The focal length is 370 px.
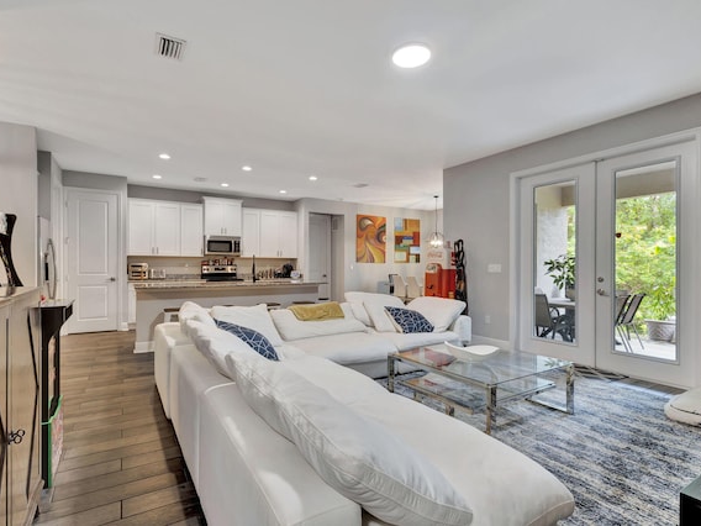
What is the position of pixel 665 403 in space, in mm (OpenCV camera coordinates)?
(2583, 1149, 3058)

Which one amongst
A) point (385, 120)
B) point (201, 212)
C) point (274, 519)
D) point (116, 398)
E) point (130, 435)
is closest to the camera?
point (274, 519)

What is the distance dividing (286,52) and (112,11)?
1.06m

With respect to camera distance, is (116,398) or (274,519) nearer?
(274,519)

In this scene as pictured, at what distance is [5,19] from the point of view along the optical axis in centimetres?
220

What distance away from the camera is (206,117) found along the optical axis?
3.76 meters

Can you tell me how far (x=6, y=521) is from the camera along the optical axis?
1130 millimetres

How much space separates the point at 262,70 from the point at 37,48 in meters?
1.52

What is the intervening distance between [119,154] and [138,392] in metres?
3.43

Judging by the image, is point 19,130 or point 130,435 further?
point 19,130

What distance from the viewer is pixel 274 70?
9.34 ft

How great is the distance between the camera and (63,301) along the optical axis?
199 cm

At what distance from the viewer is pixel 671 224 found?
353cm

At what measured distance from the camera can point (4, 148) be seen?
12.6 ft

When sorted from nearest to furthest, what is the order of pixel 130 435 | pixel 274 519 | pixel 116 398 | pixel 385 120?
pixel 274 519 < pixel 130 435 < pixel 116 398 < pixel 385 120

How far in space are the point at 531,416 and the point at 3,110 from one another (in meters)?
5.49

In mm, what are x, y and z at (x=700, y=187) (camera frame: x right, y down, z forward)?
(3069, -667, 3280)

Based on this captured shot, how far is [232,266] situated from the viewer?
777 cm

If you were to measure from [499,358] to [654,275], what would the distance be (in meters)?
1.97

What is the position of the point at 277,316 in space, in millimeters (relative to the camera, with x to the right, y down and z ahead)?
(-721, 524, 3576)

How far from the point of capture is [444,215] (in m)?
5.74

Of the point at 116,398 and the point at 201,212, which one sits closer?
the point at 116,398

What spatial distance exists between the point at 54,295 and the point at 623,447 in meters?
6.36
